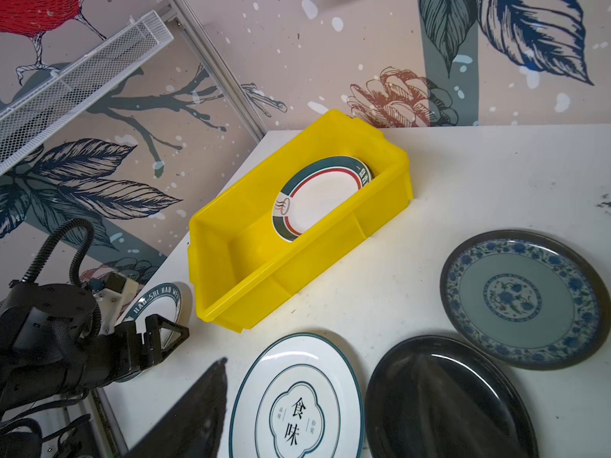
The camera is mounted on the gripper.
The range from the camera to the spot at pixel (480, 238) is 320 mm.
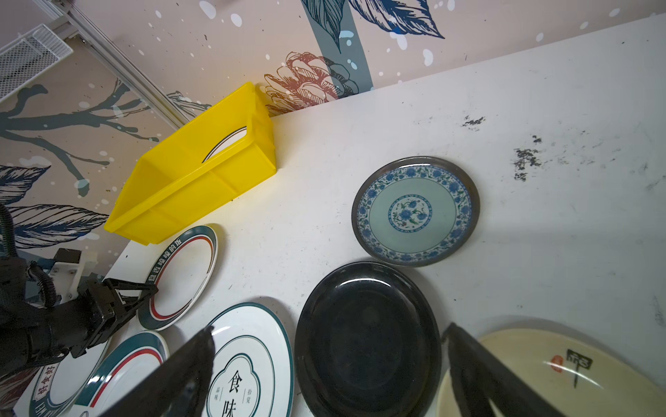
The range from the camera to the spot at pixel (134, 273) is 514 mm.
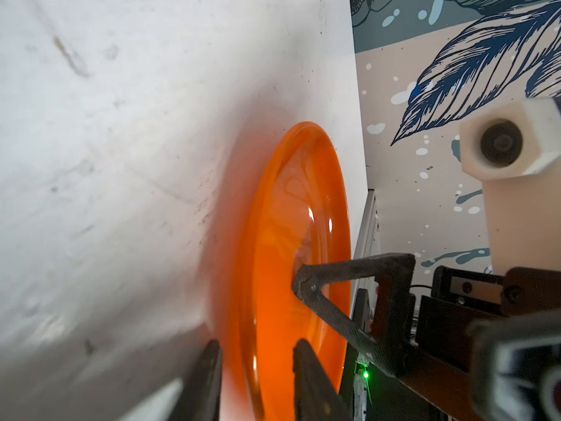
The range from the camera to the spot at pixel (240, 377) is 117 mm.
